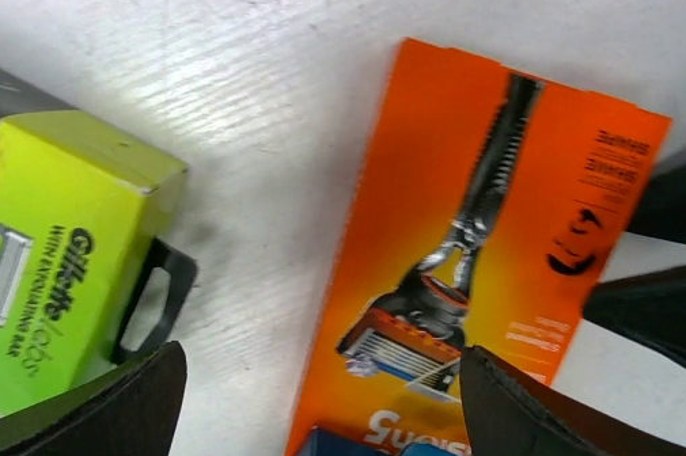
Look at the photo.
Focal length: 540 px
<question>How much reach is still needed along the approach axis to get level with the orange pack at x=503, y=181? A rough figure will do.</question>
<answer>7 centimetres.</answer>
<question>How far should I advance the hand so its fingertips are level with the green box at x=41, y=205? A rough figure will do.</question>
<answer>4 centimetres.</answer>
<question>gripper to the orange pack: go left or go right?</question>
<answer>Right.</answer>
<question>Looking at this frame, should the TCP go left to align with the green box?</question>
<answer>Yes.</answer>
